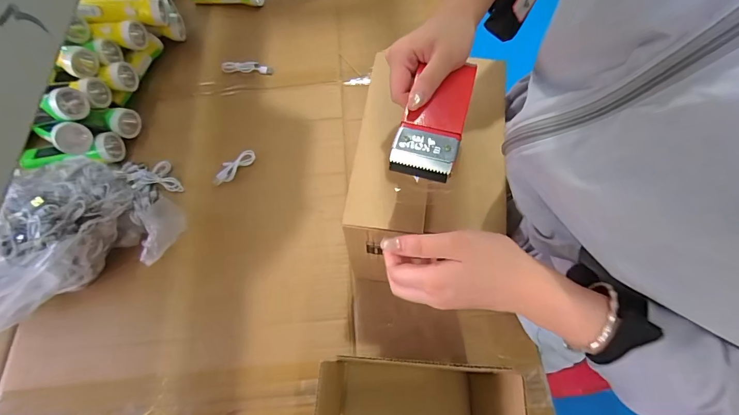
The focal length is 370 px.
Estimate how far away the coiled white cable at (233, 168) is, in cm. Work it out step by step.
Edge pixels: (214, 182), (253, 150)
True size ≈ 9.1 cm
Apparent size = √((253 − 214)² + (182 − 150)²) = 50 px
Depth = focal length × true size ÷ apparent size = 370 × 9.1 ÷ 50 = 67.3 cm
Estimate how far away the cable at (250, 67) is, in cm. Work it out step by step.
Edge pixels: (220, 66), (272, 69)
True size ≈ 10.7 cm
Apparent size = √((272 − 220)² + (69 − 66)²) = 52 px
Depth = focal length × true size ÷ apparent size = 370 × 10.7 ÷ 52 = 76.1 cm
